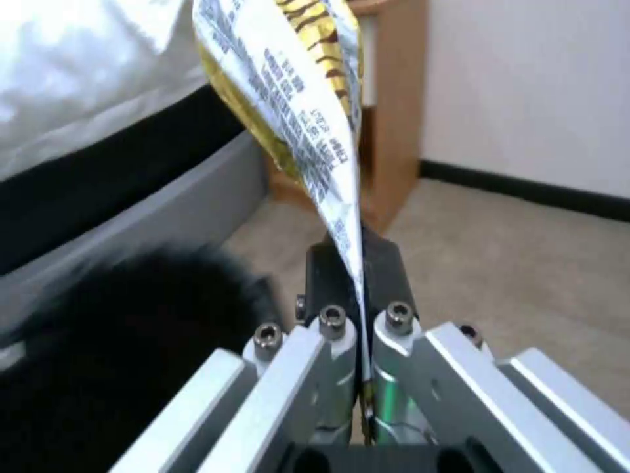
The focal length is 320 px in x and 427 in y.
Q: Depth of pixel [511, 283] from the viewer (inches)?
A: 27.9 inches
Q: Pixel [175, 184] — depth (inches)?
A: 31.8 inches
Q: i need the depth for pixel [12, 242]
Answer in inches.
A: 23.0 inches
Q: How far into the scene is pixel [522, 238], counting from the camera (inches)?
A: 31.9 inches
